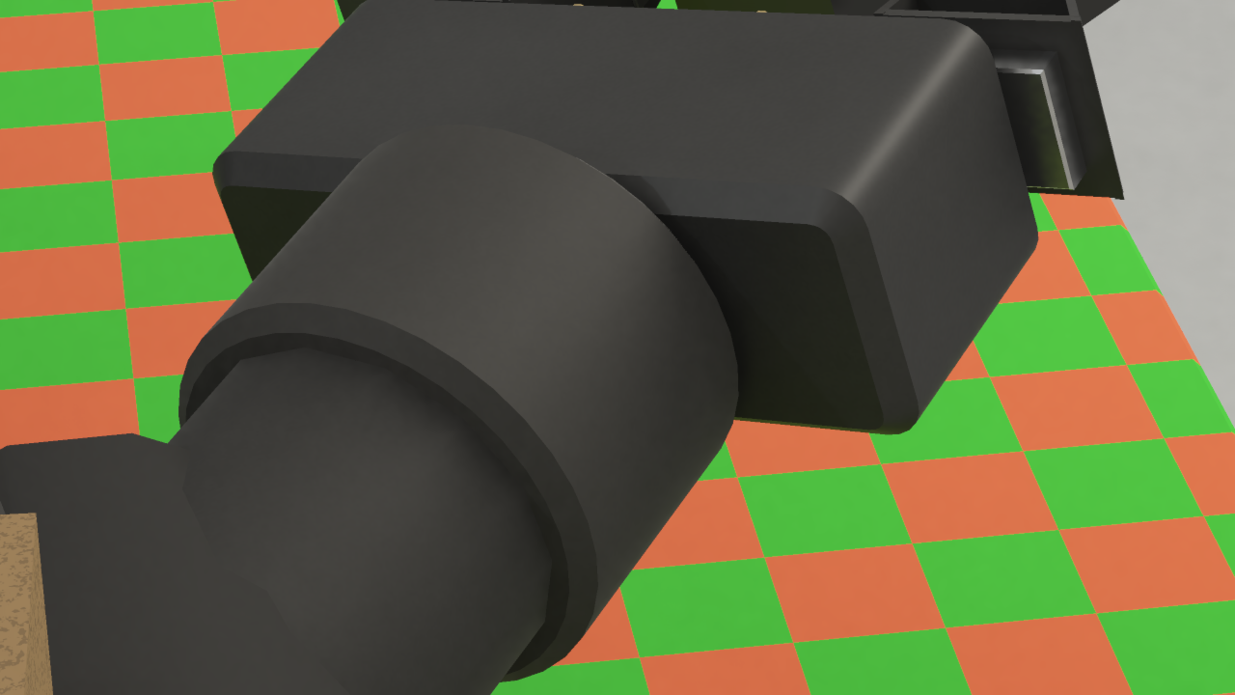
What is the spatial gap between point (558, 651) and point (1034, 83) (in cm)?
11.3

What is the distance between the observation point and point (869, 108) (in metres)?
0.608

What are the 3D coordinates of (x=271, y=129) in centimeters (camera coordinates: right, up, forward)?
(-5.4, 3.4, 65.2)

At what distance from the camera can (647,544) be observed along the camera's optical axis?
0.609m

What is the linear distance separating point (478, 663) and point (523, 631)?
0.016 meters

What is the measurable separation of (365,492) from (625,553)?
0.049m

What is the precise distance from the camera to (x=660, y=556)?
2.810 ft

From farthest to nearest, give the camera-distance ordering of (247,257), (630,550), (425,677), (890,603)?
(890,603) > (247,257) > (630,550) > (425,677)

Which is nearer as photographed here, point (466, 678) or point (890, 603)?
point (466, 678)

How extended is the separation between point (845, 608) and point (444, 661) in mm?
283

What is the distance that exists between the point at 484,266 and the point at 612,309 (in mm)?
20

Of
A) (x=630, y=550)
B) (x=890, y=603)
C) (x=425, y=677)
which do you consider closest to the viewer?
(x=425, y=677)

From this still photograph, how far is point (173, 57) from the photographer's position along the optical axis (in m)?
1.054

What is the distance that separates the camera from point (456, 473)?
1.878 feet

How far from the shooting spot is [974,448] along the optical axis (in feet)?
2.925

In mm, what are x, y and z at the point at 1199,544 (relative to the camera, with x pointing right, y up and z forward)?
(120, -41, 859)

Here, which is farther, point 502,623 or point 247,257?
point 247,257

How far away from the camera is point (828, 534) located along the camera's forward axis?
86.3 centimetres

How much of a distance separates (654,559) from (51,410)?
0.144 m

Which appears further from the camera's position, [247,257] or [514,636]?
[247,257]

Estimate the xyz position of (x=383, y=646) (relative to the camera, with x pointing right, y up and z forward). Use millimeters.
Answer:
(-31, -40, 555)

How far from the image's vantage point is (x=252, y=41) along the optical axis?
1.061 m

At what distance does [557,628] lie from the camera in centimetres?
59.5
